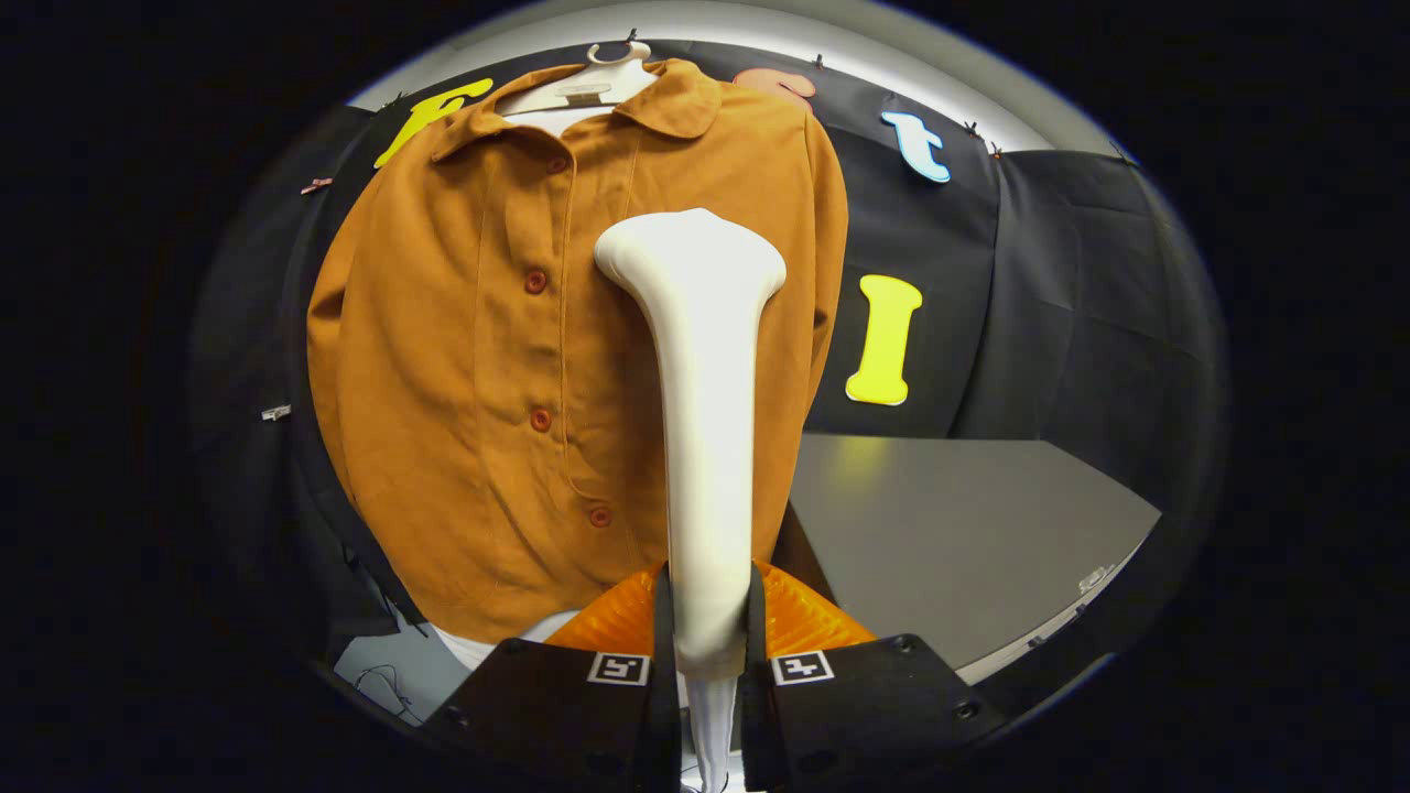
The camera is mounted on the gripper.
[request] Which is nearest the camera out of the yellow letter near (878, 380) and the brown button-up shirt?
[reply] the brown button-up shirt
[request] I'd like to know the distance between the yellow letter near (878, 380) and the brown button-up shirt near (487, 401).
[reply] approximately 715mm
